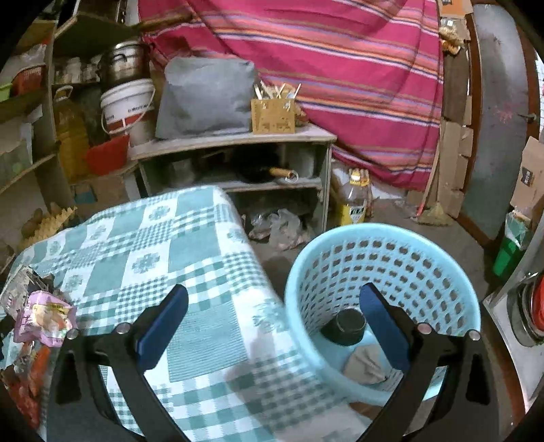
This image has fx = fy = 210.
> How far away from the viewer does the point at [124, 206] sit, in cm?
The camera is 38.9 cm from the point at [124, 206].
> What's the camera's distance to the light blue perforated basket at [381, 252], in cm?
I'd estimate 29.8 cm.
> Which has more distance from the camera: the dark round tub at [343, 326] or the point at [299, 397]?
It's the dark round tub at [343, 326].
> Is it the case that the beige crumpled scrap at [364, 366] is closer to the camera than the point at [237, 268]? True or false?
false
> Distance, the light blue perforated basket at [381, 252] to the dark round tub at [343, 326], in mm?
148 mm or so.
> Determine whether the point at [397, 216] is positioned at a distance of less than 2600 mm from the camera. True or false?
true
